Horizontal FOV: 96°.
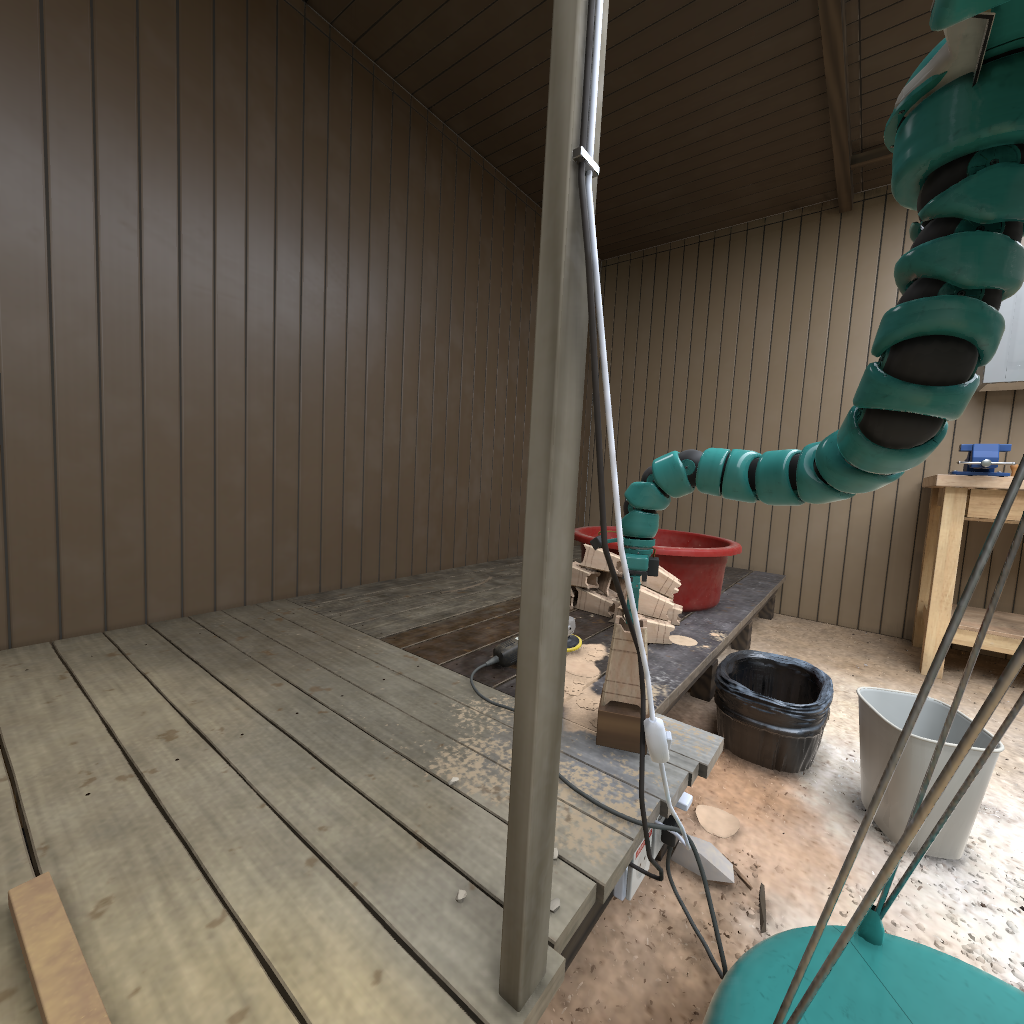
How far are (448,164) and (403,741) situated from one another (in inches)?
100.44

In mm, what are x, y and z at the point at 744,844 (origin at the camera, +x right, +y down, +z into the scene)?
(513, 734, 1011)

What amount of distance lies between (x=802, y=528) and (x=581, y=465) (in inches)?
60.04

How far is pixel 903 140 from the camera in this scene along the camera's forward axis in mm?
529

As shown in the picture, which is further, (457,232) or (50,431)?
(457,232)

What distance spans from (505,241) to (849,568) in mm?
2733

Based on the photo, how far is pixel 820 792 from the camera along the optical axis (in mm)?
1200

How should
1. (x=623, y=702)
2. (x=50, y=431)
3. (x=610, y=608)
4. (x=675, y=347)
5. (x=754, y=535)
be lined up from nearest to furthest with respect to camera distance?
1. (x=623, y=702)
2. (x=50, y=431)
3. (x=610, y=608)
4. (x=754, y=535)
5. (x=675, y=347)

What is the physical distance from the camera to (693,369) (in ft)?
10.27

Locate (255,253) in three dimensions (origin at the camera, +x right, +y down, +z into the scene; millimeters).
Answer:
(-902, -909, 1612)

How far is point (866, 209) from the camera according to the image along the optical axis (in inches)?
99.97

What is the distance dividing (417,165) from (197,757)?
2414 mm

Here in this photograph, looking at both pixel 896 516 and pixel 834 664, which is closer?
pixel 834 664

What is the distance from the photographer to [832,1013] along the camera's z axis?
0.52 m

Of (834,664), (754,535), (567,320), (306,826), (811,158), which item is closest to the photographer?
(567,320)

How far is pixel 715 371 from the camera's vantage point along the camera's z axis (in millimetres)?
3046

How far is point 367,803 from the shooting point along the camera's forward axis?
0.73 meters

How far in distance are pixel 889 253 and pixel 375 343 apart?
2.77 metres

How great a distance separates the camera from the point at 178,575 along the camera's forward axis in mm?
1519

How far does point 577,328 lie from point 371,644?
122.3cm

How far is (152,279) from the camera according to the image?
1394 millimetres

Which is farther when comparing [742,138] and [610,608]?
[742,138]

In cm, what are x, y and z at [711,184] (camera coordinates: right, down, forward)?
(111.3, -182.6, 255.4)
